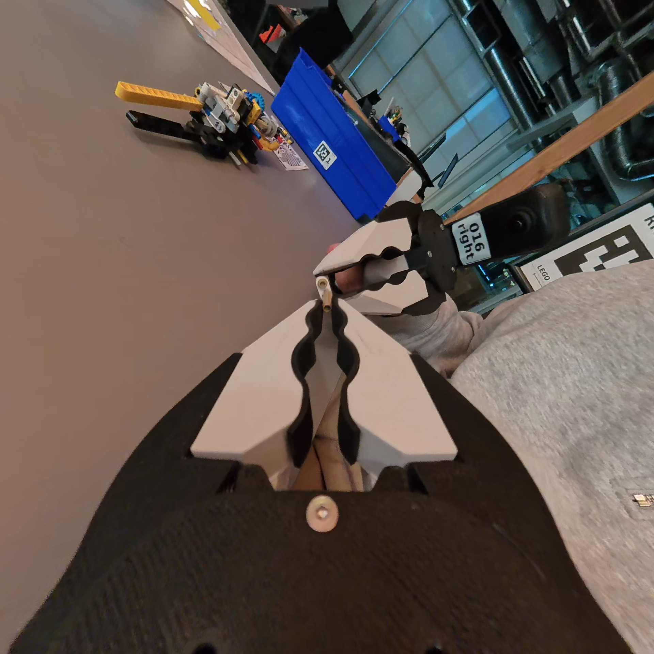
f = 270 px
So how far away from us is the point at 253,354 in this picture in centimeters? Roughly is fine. The distance between the lens and the point at 253,354 is 9 centimeters.
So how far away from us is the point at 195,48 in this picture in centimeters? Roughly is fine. The distance between the lens and the point at 195,48 is 39 centimeters.
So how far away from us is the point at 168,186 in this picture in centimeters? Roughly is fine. The distance between the lens and the point at 168,186 is 21 centimeters.
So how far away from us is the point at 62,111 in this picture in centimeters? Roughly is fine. The distance between the lens and the point at 62,111 is 17 centimeters.
